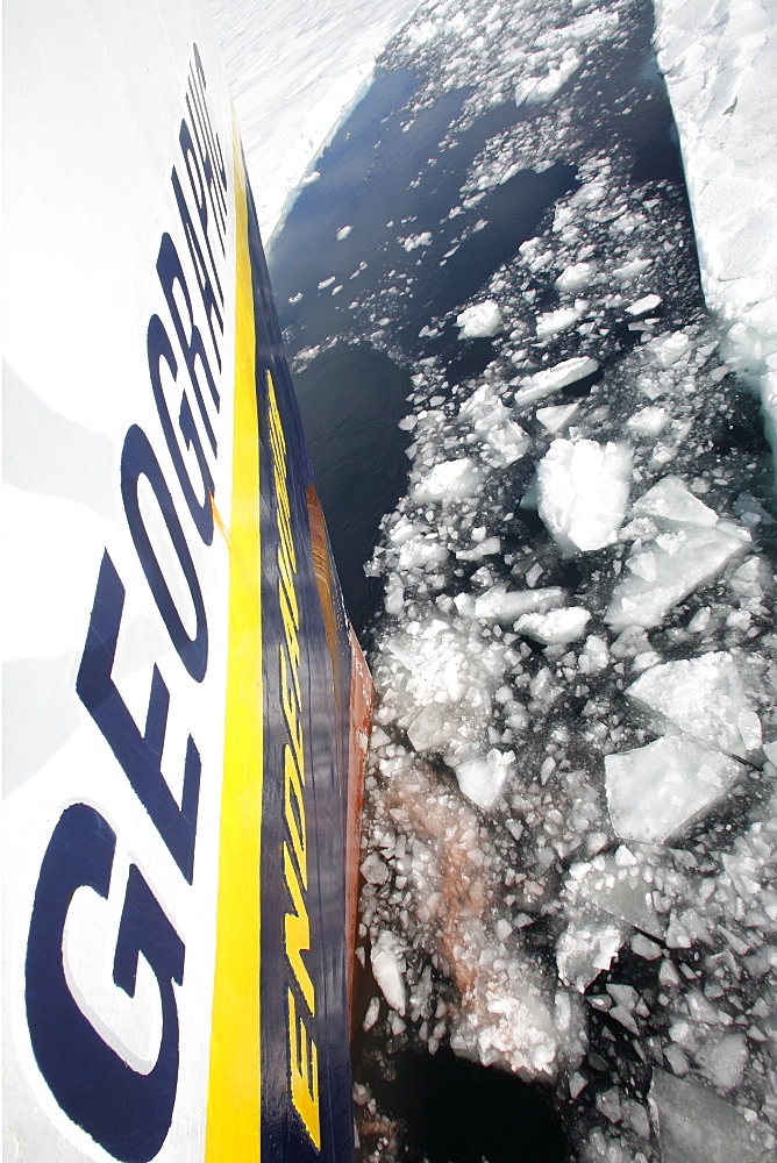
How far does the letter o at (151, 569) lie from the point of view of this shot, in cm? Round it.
252
